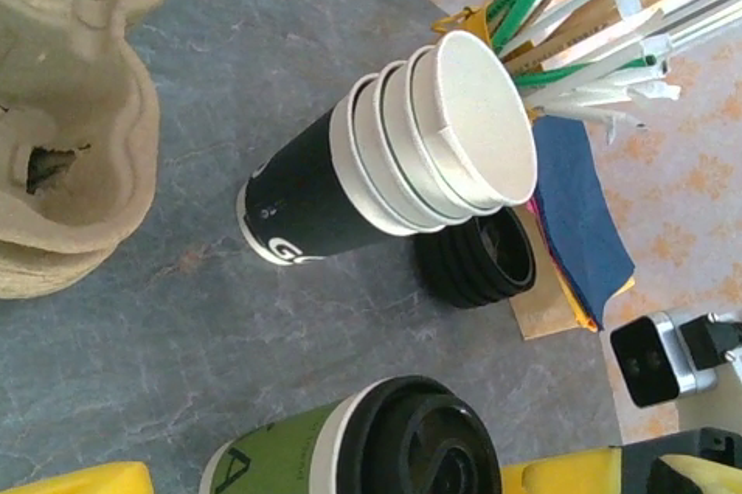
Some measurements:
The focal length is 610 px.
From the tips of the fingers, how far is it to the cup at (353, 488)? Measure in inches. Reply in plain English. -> Straight-line range from the fingertips to the cup at (353, 488): 5.2 in.
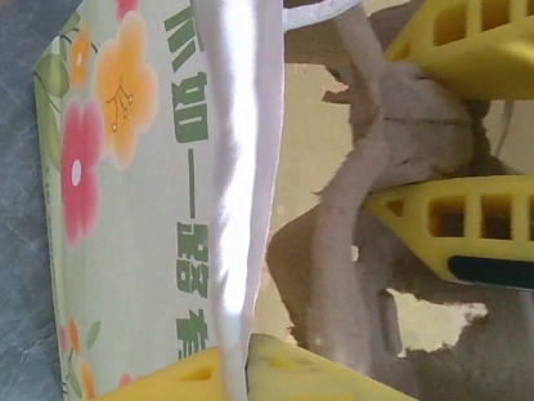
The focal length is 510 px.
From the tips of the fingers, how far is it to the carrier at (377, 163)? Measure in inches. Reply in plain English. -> Straight-line range from the fingertips to the carrier at (377, 163): 2.2 in.
